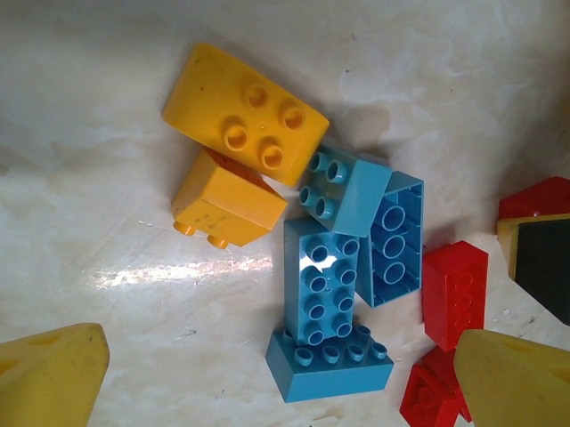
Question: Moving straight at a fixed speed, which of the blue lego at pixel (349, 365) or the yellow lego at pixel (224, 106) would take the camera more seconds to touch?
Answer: the blue lego

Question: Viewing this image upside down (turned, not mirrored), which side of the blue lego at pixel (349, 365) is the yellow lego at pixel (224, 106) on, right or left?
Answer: right

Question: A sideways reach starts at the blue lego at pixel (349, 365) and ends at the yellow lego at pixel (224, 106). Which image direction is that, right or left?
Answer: left

